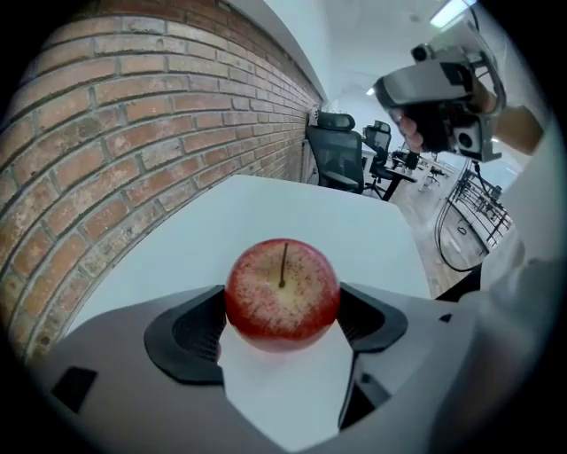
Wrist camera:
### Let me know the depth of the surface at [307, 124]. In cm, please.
128.5 centimetres

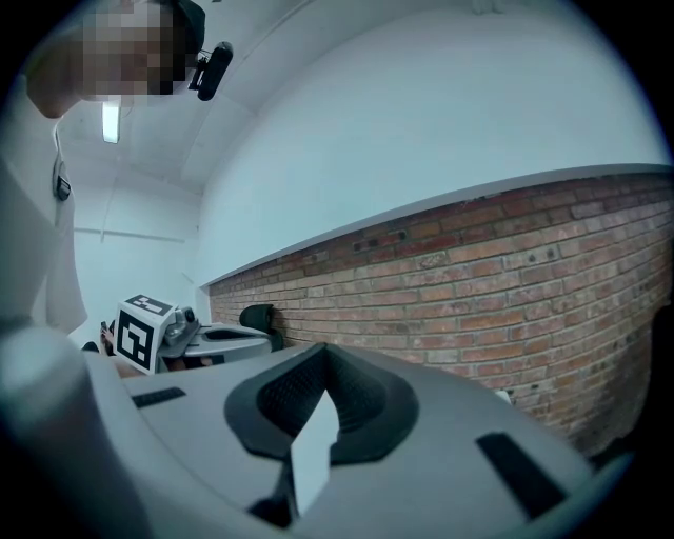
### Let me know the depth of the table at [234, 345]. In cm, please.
15.7 centimetres

